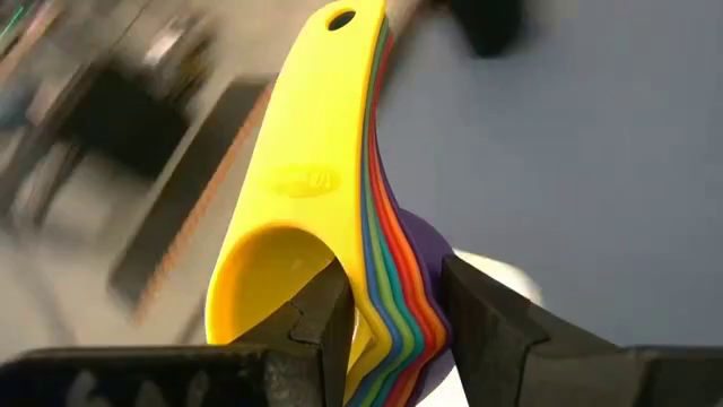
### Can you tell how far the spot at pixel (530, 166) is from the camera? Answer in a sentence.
The camera depth at the spot at pixel (530, 166) is 12 in.

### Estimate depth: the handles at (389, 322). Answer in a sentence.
Relative to the camera, the handles at (389, 322) sit at a depth of 4 in.

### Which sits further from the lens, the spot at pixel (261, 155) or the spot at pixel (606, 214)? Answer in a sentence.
Ranking the spot at pixel (606, 214) and the spot at pixel (261, 155) by depth, the farther comes out as the spot at pixel (606, 214).

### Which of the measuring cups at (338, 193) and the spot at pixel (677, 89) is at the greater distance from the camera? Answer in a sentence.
Between the measuring cups at (338, 193) and the spot at pixel (677, 89), the more distant from the lens is the spot at pixel (677, 89).

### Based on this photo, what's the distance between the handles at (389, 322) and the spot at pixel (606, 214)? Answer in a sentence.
The direct distance between the handles at (389, 322) and the spot at pixel (606, 214) works out to 9 in.

